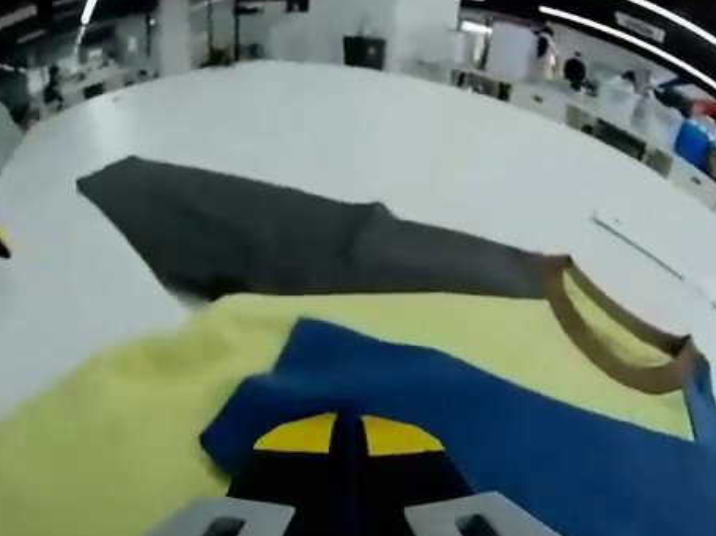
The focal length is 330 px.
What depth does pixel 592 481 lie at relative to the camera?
0.09m

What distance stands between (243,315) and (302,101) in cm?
53.0

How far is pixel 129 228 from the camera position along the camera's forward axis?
216mm

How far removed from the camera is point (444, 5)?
7.505 ft

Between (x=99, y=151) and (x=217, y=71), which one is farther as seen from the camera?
(x=217, y=71)

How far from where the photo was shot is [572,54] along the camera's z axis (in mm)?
4705

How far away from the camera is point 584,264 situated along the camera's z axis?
22.1 cm

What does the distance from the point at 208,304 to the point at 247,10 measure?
709.2 cm

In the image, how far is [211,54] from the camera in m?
4.94

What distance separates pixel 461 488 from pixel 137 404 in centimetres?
13.0

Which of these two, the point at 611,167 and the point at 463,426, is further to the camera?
the point at 611,167

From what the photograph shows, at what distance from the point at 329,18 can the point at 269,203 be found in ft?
10.23

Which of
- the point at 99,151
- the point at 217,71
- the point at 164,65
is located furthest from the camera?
the point at 164,65

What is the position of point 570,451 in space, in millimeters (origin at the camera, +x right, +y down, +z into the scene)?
(92, 78, 106)

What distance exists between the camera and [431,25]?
233.3cm

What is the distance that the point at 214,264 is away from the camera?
189 millimetres

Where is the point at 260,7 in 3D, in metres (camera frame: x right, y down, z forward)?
(-1.818, -5.022, 4.753)
